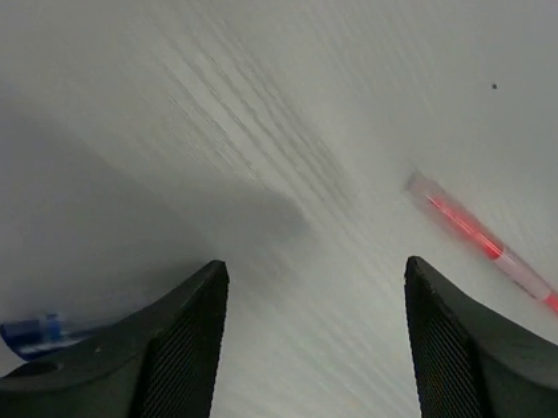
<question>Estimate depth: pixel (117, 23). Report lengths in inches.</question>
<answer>4.8 in</answer>
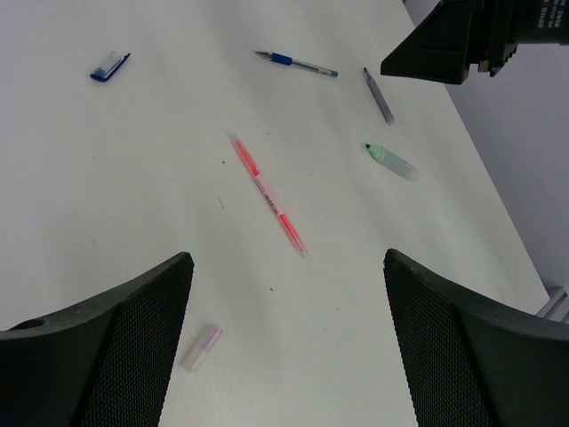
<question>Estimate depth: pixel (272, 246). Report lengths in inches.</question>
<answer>14.0 in</answer>
